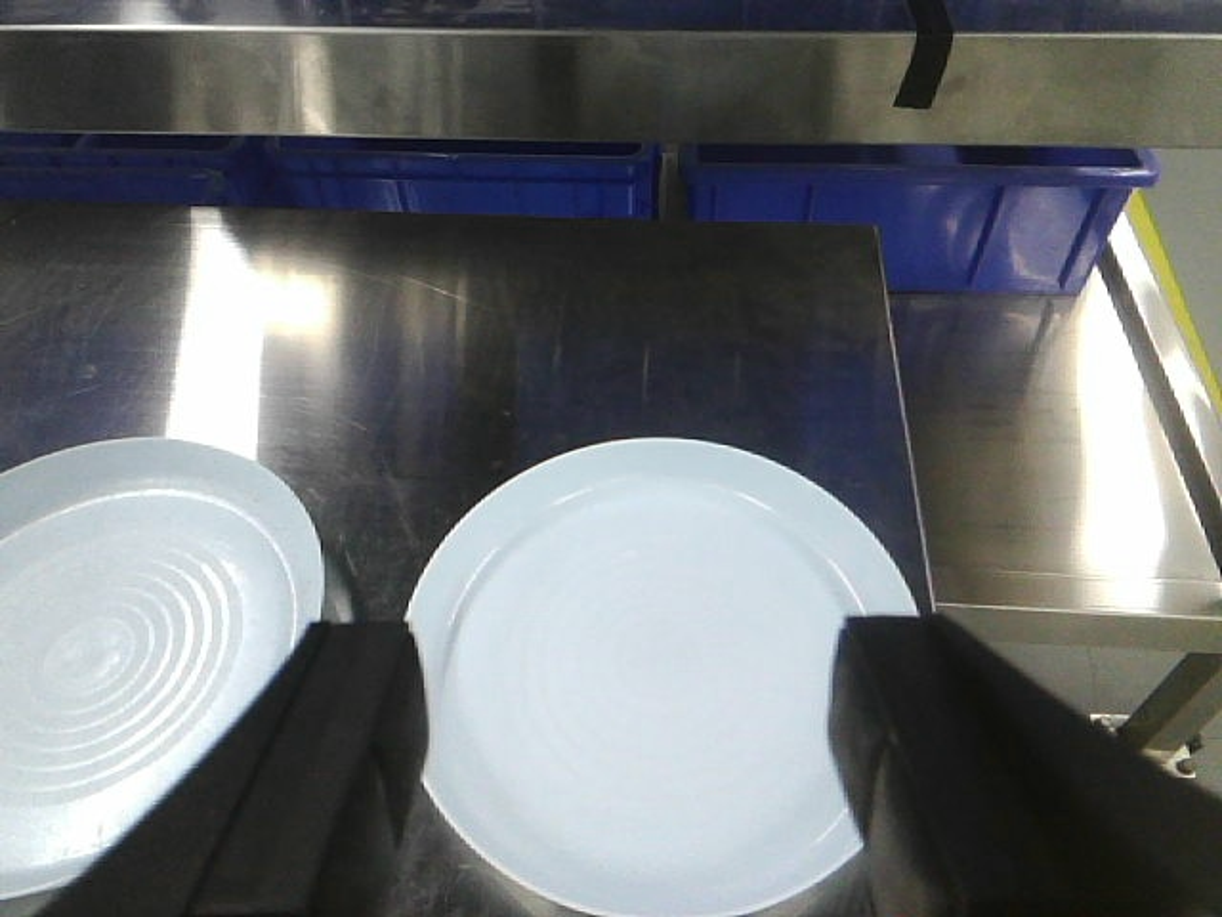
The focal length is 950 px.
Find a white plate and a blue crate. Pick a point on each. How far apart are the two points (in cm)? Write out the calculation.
White plate: at (625, 619), depth ~ 35.5 cm
Blue crate: at (969, 218), depth ~ 101.8 cm
Gap in the image plane ~ 48.5 cm
Depth gap = 101.8 - 35.5 = 66.3 cm
Straight-line distance = sqrt(gap in the image plane**2 + depth gap**2) = sqrt(48.5**2 + 66.3**2) = 82.1 cm
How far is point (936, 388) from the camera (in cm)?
101.0
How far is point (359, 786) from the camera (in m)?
0.087
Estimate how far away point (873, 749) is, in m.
0.096
